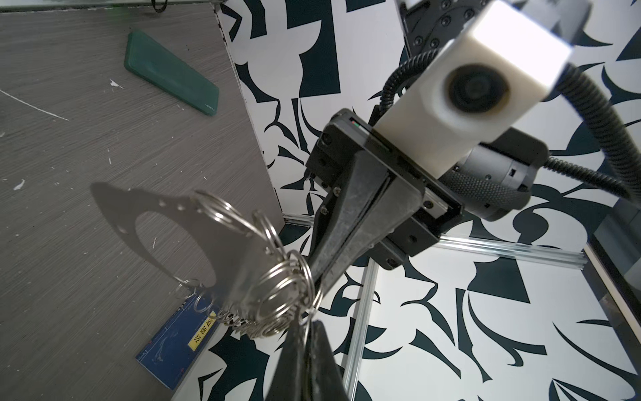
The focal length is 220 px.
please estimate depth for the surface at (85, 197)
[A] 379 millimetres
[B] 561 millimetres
A
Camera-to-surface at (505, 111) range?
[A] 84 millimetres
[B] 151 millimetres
A
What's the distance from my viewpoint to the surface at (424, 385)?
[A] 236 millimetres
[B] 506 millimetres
B
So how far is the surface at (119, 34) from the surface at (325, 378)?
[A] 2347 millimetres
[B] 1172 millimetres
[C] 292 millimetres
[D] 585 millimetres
D
